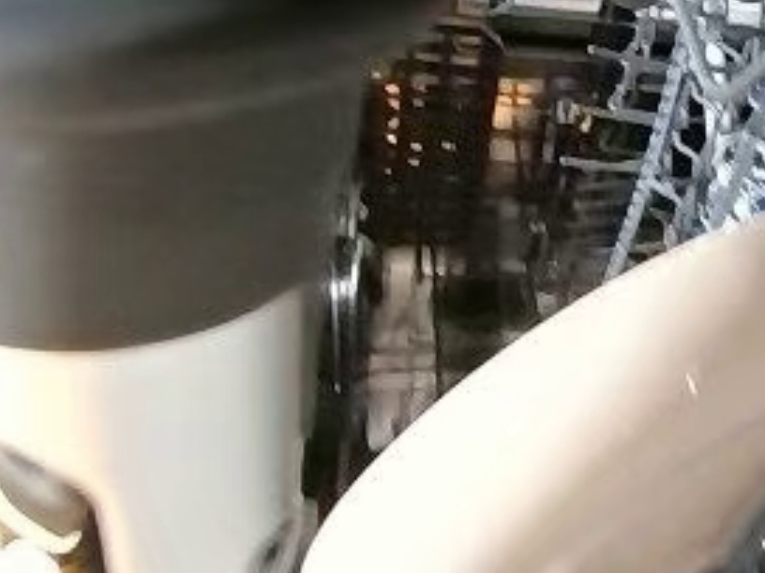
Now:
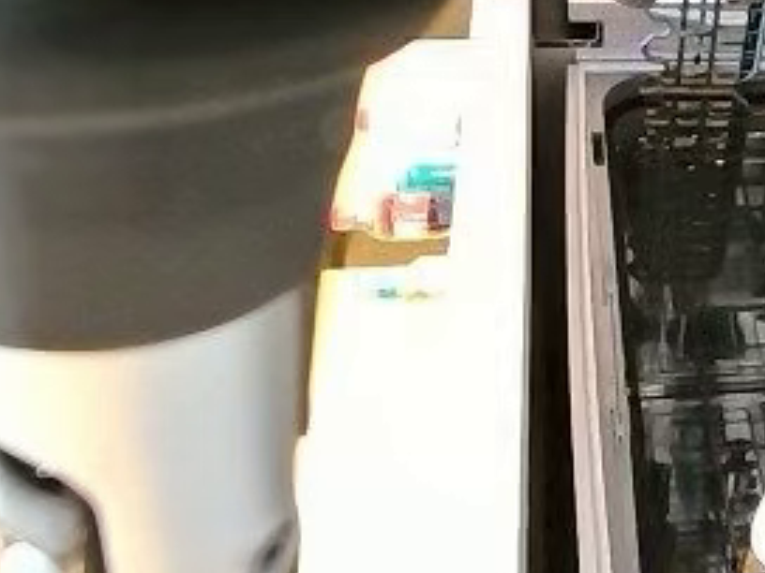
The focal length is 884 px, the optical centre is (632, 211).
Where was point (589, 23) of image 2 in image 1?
out of view
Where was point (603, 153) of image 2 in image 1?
hidden
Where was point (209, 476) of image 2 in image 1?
on the gripper
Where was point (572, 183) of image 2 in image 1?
hidden
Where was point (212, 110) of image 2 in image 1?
on the gripper
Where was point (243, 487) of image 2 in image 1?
on the gripper
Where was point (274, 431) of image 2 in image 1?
on the gripper
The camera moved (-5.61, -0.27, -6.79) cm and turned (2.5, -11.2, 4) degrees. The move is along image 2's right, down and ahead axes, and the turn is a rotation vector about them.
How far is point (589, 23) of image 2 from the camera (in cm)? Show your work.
In image 1: out of view, so can't triangulate
Depth ~ 60.6 cm
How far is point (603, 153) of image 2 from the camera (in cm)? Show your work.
In image 1: hidden, so can't triangulate
Depth ~ 53.4 cm
